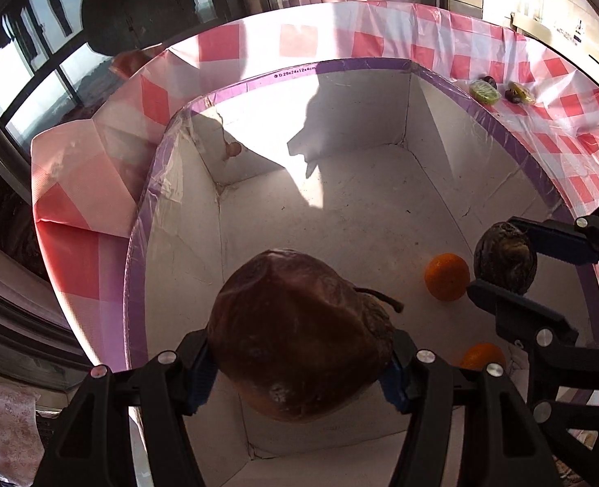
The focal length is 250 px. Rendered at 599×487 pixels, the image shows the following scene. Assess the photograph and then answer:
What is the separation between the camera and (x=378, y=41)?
289 mm

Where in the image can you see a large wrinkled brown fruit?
[299,336]

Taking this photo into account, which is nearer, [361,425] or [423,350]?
[423,350]

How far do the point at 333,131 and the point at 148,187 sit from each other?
20.1 cm

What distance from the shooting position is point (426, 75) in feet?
0.58

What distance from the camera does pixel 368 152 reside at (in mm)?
283

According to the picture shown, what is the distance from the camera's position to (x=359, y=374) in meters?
0.07

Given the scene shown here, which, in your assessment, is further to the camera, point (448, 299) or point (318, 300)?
point (448, 299)

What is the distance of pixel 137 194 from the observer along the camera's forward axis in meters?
0.16

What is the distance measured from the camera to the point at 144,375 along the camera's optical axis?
2.43 inches

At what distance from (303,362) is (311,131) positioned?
249mm

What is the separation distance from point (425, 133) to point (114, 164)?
11.35 inches

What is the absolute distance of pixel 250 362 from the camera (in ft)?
0.22

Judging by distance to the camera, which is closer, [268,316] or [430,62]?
[268,316]

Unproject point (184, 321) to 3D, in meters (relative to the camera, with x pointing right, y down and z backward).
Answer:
(-0.076, 0.051, -0.149)

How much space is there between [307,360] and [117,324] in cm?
11.4

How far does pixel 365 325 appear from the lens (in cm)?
7.2

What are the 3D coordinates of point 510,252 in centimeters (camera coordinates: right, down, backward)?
(9.6, 0.4, -8.5)
